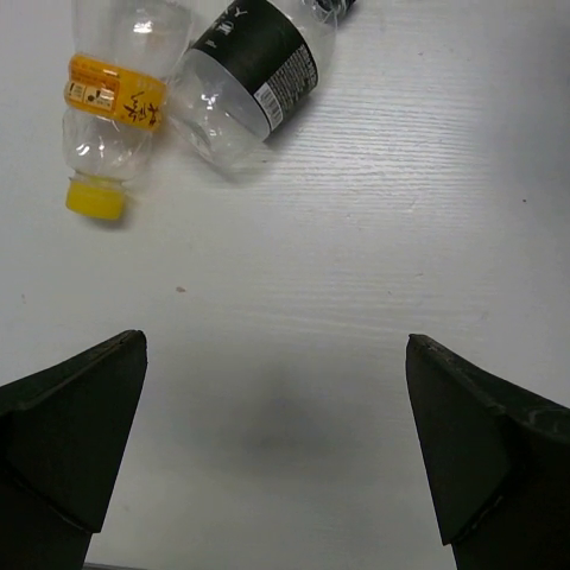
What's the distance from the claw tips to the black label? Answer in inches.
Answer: roughly 6.7 inches
